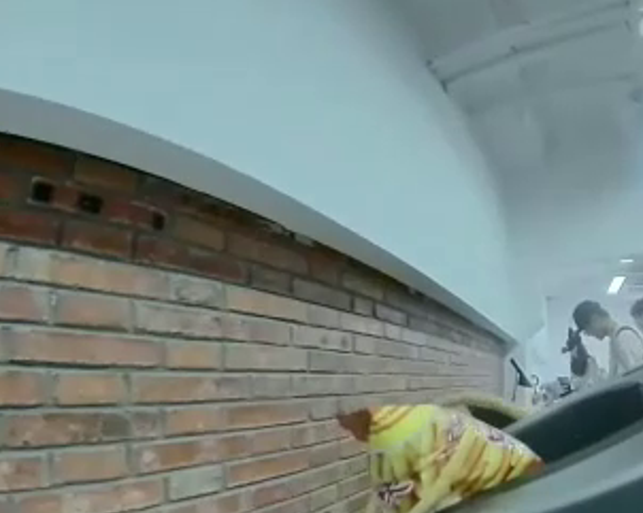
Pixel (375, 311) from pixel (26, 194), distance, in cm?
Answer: 93.0
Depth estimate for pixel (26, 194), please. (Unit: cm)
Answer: 38.3
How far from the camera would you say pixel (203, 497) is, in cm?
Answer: 43.3
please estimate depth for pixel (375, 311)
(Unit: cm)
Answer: 103.0
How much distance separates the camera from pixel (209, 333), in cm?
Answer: 55.7
